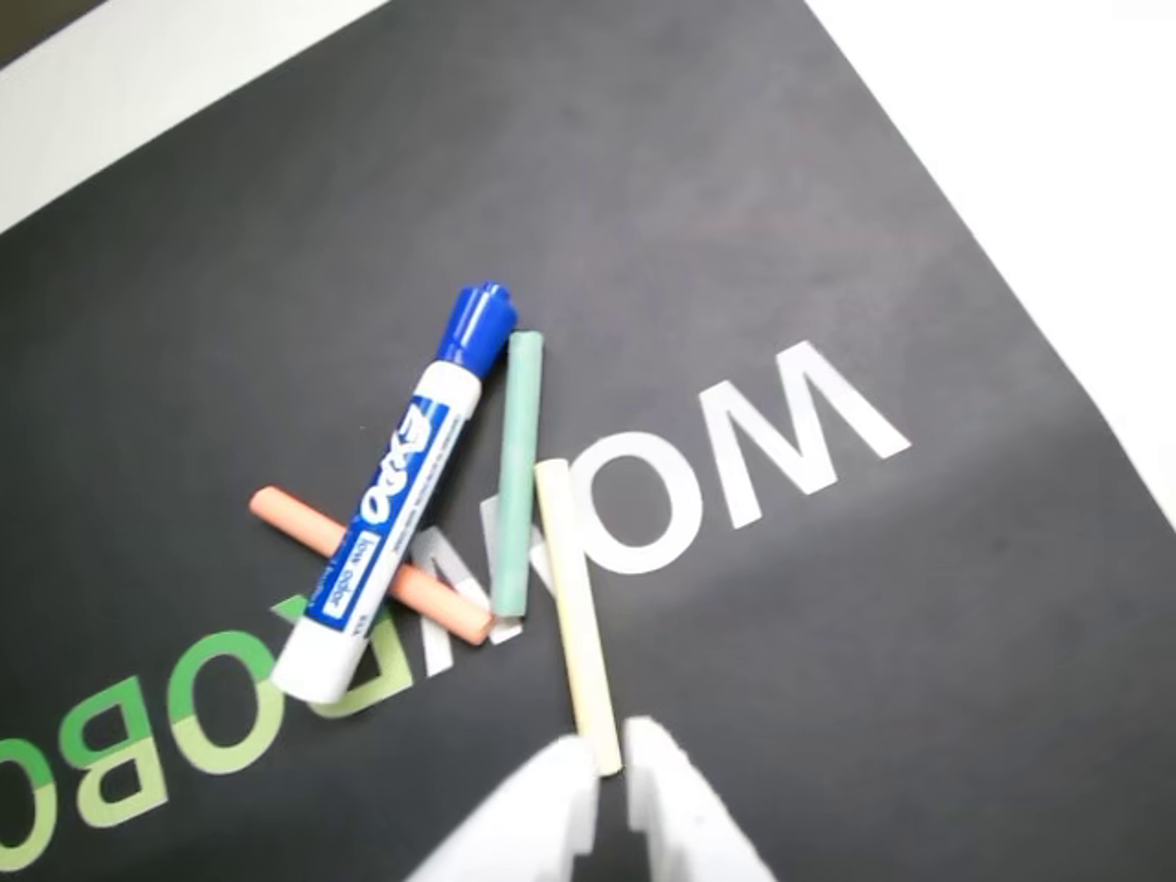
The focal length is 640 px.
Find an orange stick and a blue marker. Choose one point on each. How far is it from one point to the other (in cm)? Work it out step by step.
Orange stick: at (291, 520), depth ≈ 18.7 cm
Blue marker: at (395, 493), depth ≈ 16.6 cm
Gap across the image ≈ 3.8 cm
Depth gap = 18.7 - 16.6 = 2.1 cm
Total distance = √(gap across the image² + depth gap²) = √(3.8² + 2.1²) = 4.3 cm
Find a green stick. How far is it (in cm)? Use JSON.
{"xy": [519, 469], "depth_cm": 17.7}
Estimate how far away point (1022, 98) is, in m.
0.180
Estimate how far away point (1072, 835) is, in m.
0.149
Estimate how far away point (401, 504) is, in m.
0.166
